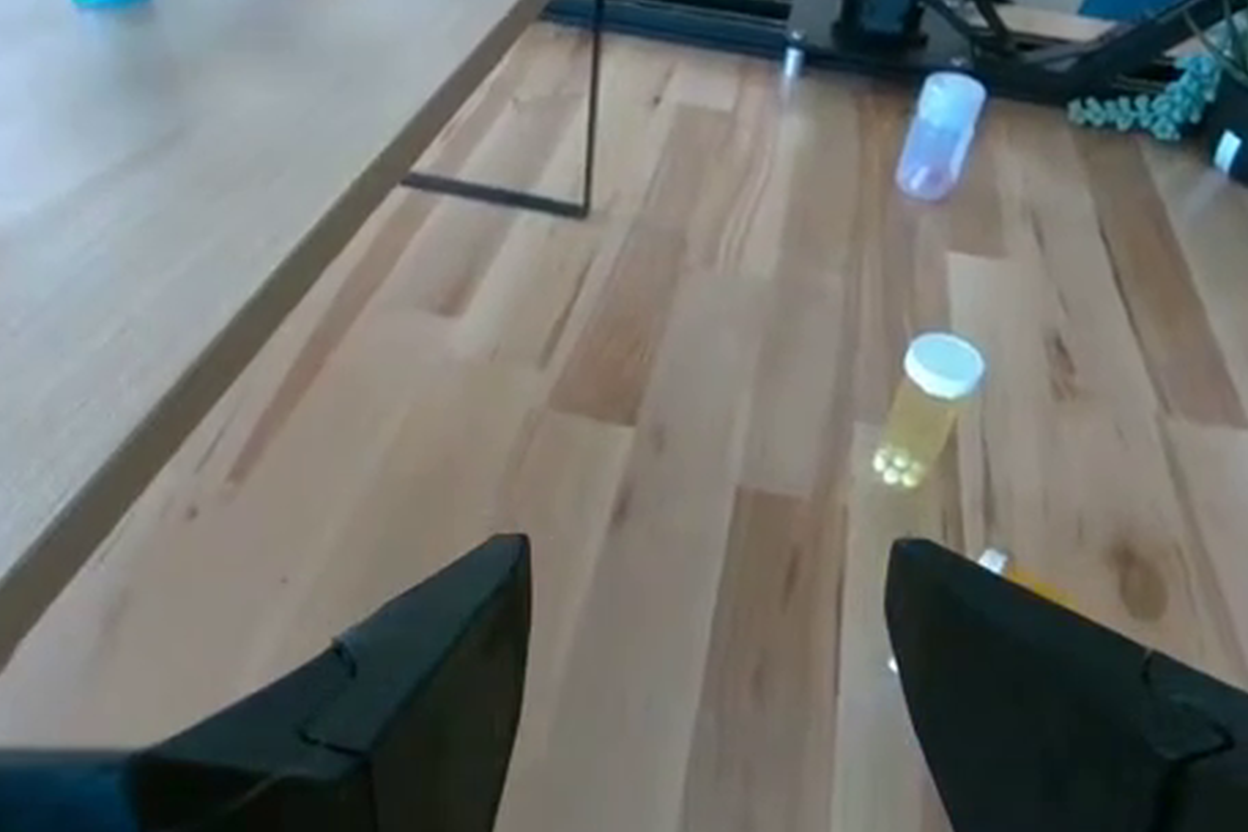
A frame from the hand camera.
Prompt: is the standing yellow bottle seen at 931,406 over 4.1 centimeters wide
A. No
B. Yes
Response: A.

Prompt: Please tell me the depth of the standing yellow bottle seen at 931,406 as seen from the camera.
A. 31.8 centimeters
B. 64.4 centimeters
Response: A.

